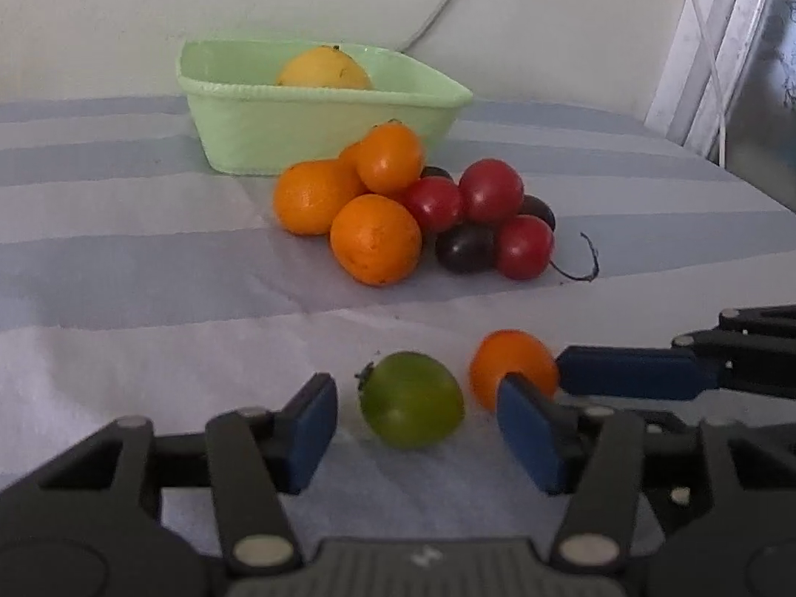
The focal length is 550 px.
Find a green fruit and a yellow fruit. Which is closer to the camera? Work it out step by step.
Green fruit: at (410, 399), depth: about 14.4 cm
Yellow fruit: at (324, 69), depth: about 30.6 cm
Compare the depths: 14.4 < 30.6
Closer to the camera: green fruit
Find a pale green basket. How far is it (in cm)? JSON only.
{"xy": [324, 127], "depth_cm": 27.0}
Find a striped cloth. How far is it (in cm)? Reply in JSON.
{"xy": [43, 268], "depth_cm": 18.0}
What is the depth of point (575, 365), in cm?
18.1
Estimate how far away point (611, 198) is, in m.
0.359
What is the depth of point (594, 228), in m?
0.310
